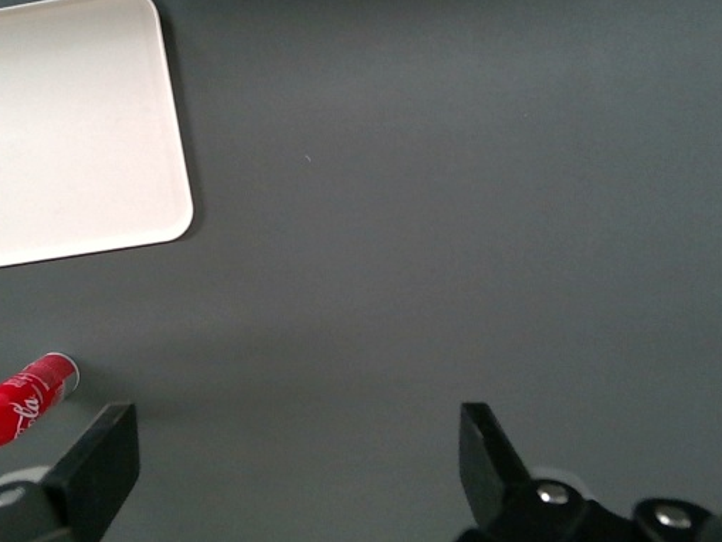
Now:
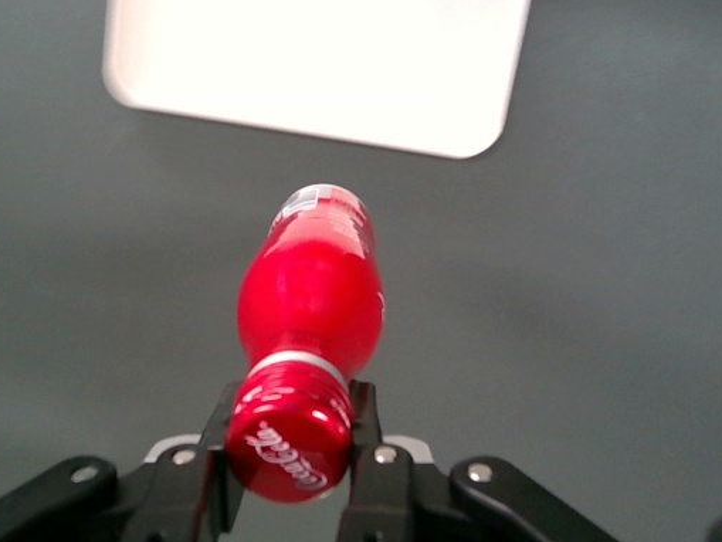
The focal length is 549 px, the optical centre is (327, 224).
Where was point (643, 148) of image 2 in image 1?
[318, 182]
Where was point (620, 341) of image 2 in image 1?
[370, 350]
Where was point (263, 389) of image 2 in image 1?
moved
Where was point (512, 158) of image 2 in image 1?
[214, 226]
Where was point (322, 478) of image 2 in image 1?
moved
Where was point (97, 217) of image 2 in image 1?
out of view
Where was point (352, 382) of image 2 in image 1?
on the gripper
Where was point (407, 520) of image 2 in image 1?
on the gripper
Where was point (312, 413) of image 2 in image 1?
moved
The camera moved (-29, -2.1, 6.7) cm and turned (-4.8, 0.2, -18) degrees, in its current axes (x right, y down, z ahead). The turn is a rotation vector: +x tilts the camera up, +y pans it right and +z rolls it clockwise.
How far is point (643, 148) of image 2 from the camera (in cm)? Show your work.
Same point in image 1: (318, 182)
Lens distortion: small
Corrected for the turn = (318, 182) rotated by (4.8, -0.2, 18) degrees = (337, 135)
Shift in x = 337 - 643 = -306 px
Pixels from centre = 337 - 327 = 10 px
Depth = (focal length * move right - pixels from centre * move ahead) / shift = (549 * (-29) - 10 * 6.7) / (-306) = (-15921 - 67) / (-306) = -15988 / (-306) = 52.2 cm
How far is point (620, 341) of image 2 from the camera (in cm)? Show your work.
Same point in image 1: (370, 350)
Lens distortion: small
Corrected for the turn = (370, 350) rotated by (4.8, -0.2, 18) degrees = (334, 310)
Shift in x = 334 - 620 = -286 px
Pixels from centre = 334 - 327 = 7 px
Depth = (focal length * move right - pixels from centre * move ahead) / shift = (549 * (-29) - 7 * 6.7) / (-286) = (-15921 - 46.9) / (-286) = -15967.9 / (-286) = 55.8 cm
